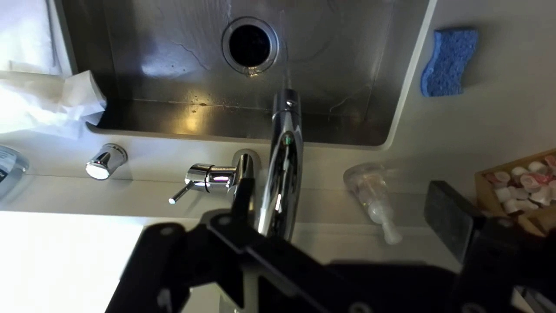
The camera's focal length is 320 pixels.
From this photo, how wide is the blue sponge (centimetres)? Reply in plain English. About 6.3 cm.
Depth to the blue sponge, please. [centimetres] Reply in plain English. Depth: 52.4 cm.
